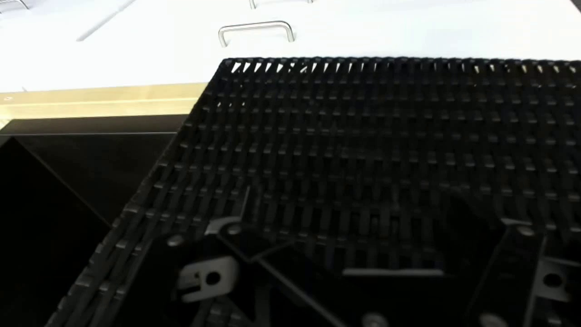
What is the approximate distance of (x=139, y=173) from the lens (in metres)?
0.492

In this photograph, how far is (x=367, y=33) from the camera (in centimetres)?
44.6

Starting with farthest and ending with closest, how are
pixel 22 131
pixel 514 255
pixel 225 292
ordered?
pixel 22 131 → pixel 225 292 → pixel 514 255

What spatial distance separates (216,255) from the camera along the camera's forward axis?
11.2 cm

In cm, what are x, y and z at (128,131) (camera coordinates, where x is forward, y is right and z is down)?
(43.7, -21.6, -4.4)

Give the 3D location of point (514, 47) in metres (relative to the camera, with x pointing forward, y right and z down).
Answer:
(0.362, 0.241, -0.127)

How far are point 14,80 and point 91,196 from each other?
9.48 inches

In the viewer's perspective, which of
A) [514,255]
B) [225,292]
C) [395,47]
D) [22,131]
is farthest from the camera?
[22,131]

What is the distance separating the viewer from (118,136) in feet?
1.450

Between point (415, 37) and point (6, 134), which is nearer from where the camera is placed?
point (415, 37)

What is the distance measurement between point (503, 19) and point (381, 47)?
0.148m

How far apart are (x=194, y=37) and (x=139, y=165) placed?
23.1 cm

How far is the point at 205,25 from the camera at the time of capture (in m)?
0.579

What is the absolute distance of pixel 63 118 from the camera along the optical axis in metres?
0.486

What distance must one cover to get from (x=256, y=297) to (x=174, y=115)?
14.93 inches

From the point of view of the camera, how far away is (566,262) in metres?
0.111

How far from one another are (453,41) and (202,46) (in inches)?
13.91

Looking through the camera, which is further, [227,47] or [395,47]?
[227,47]

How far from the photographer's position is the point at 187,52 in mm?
515

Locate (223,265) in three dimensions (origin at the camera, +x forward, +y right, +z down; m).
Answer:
(0.112, -0.023, 0.034)

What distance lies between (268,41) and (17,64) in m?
0.498

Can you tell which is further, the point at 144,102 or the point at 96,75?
the point at 96,75

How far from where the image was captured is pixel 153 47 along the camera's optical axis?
1.812 ft
